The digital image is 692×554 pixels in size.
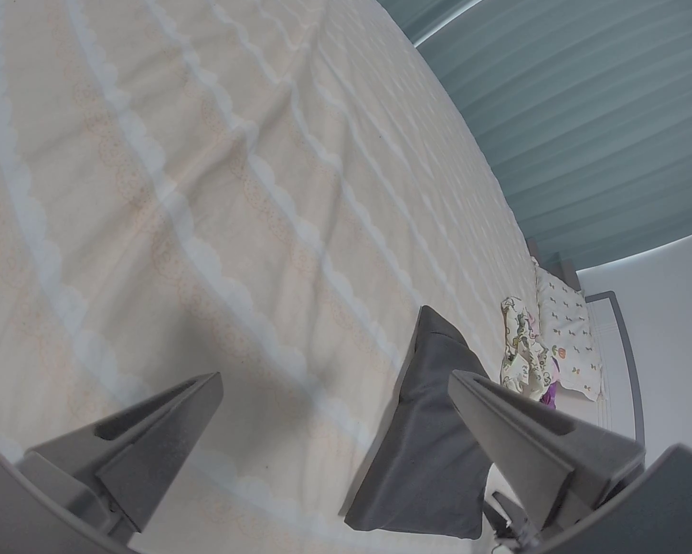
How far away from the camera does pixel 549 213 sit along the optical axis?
1296 mm

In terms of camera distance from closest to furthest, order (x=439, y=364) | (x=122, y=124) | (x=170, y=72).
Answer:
(x=122, y=124) < (x=170, y=72) < (x=439, y=364)

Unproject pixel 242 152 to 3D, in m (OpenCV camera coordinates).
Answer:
(-0.074, -0.088, 0.155)

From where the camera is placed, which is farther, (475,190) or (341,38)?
(475,190)

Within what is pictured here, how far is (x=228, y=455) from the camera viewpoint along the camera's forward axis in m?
0.111

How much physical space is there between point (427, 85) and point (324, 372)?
2.953ft

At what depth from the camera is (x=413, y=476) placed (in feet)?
0.605

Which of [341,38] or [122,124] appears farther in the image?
[341,38]

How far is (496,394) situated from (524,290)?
3.191 feet

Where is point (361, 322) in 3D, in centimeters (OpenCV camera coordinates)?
(1.3, 3.8, 20.9)

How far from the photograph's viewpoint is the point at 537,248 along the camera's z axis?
1469mm

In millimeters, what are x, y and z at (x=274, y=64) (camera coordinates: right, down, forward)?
(-73, -221, 197)

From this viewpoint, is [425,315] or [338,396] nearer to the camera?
[338,396]

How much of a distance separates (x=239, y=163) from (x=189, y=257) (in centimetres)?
7.7

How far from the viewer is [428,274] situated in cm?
30.8

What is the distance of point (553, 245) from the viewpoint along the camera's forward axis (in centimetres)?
141.7

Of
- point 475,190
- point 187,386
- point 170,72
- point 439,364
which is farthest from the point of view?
point 475,190

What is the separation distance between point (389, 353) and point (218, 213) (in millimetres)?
185

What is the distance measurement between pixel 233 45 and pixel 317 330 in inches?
10.90

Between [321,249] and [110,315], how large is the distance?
0.146 metres

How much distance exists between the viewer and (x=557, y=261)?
1.446 metres

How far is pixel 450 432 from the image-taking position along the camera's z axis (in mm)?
234

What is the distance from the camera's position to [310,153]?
207 millimetres
